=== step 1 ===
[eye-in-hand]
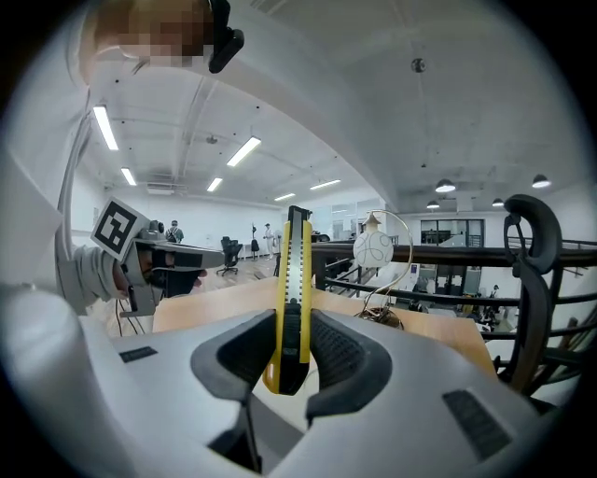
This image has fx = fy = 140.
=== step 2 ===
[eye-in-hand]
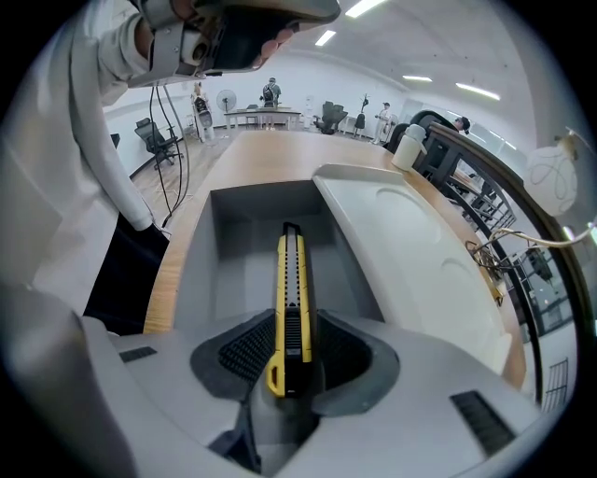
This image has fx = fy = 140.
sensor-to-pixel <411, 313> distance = 0.06 meters
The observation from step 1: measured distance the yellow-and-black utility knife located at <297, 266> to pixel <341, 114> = 2.01 meters
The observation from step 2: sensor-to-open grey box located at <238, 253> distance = 0.15 meters
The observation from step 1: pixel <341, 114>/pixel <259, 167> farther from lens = pixel <259, 167>
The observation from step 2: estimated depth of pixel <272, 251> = 0.15 meters
